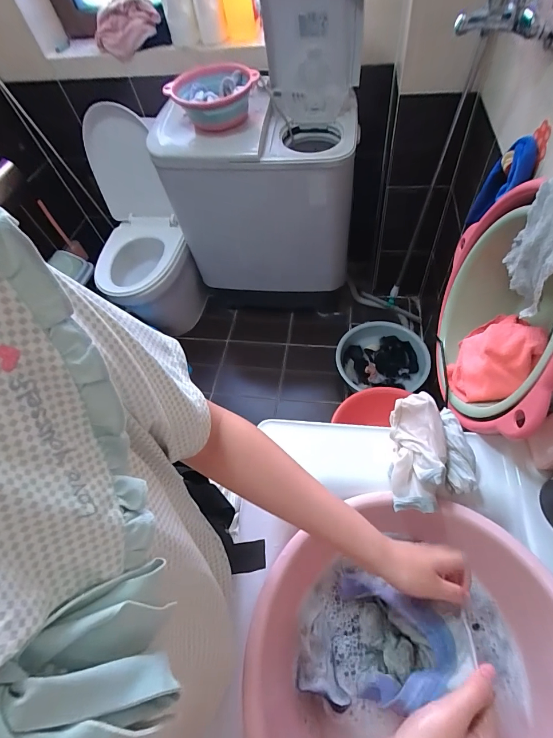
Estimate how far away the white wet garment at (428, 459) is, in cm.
46.9
